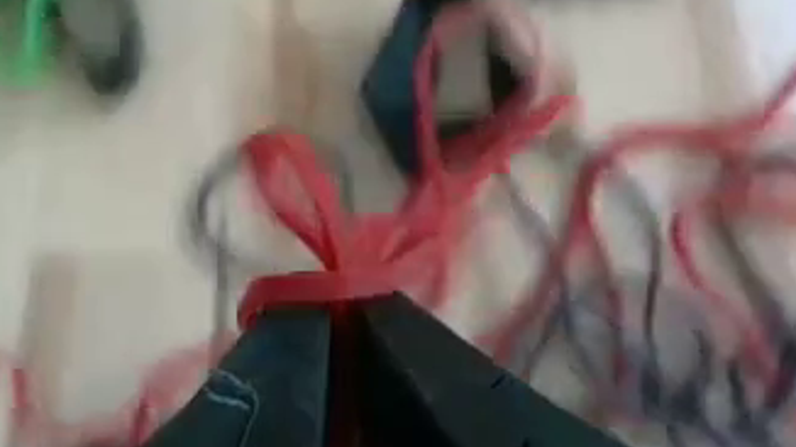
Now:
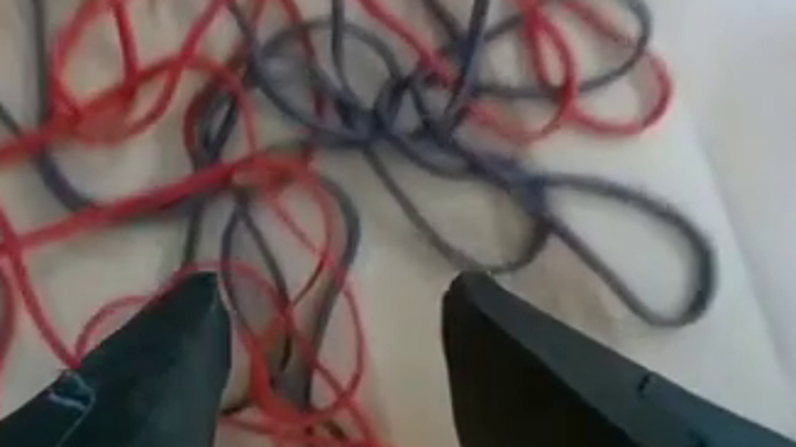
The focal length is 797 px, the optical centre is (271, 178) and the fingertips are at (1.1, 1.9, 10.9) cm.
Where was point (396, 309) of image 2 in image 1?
out of view
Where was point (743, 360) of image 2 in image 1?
out of view
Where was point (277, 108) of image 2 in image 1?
[578, 362]
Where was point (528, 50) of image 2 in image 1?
out of view
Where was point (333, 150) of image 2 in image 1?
[633, 420]
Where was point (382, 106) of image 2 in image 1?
[695, 387]
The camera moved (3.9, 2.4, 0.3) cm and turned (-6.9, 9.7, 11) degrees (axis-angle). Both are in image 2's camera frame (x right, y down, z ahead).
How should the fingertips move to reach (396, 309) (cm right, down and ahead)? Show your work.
Same point in image 1: out of view, so can't triangulate
Estimated depth ≈ 16.8 cm
Right of the camera = (x − centre x) × depth / focal length = (396 − 271) × 16.8 / 797 = 2.6 cm
Down from the camera = (y − centre y) × depth / focal length = (309 − 178) × 16.8 / 797 = 2.8 cm
From the fingertips = (right, down, depth) − fingertips = (2.6, 2.8, 16.8) − (1.1, 1.9, 10.9) = (1.5, 0.9, 5.9) cm
Between the fingers? no
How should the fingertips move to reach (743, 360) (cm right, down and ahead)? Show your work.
Same point in image 1: out of view, so can't triangulate
Estimated depth ≈ 17.0 cm
Right of the camera = (x − centre x) × depth / focal length = (743 − 271) × 17.0 / 797 = 10.1 cm
Down from the camera = (y − centre y) × depth / focal length = (360 − 178) × 17.0 / 797 = 3.9 cm
From the fingertips = (right, down, depth) − fingertips = (10.1, 3.9, 17.0) − (1.1, 1.9, 10.9) = (9.0, 2.0, 6.1) cm
Between the fingers? no
